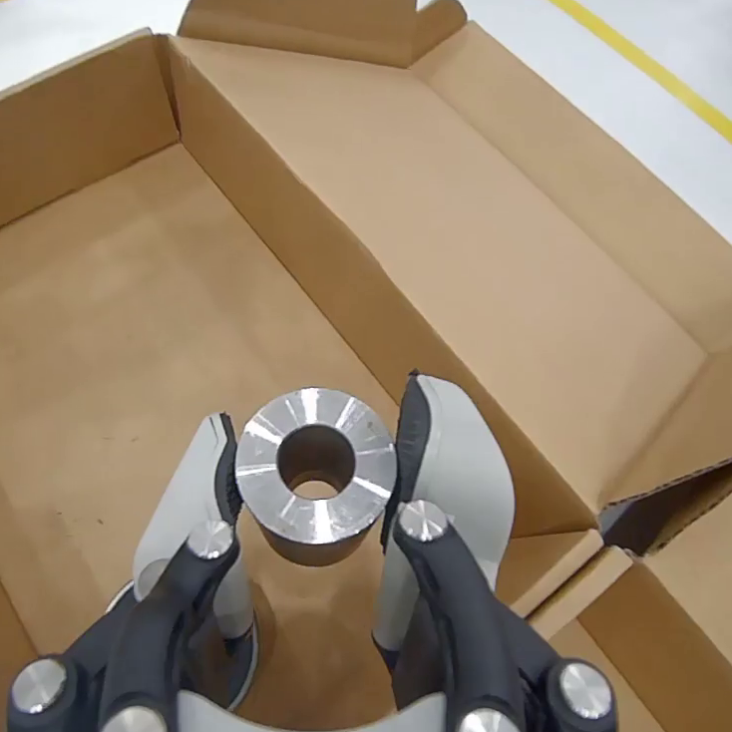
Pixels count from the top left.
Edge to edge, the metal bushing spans 3.8 cm.
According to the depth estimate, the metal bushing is 11.5 cm from the camera.
